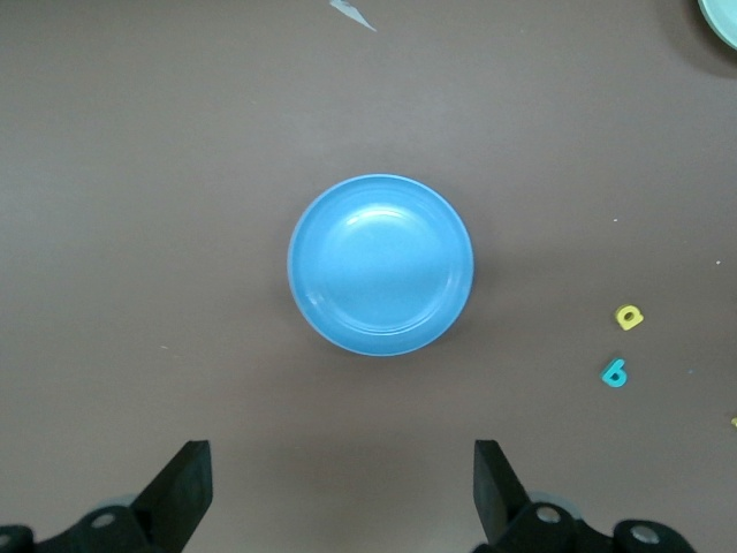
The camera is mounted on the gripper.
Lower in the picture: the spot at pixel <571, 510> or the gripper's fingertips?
the spot at pixel <571, 510>
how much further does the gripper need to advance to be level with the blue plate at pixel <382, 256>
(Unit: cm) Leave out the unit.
33.7
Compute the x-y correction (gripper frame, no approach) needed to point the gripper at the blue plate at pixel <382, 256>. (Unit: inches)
right by 0.8, up by 2.4
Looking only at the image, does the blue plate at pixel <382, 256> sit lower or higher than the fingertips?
higher
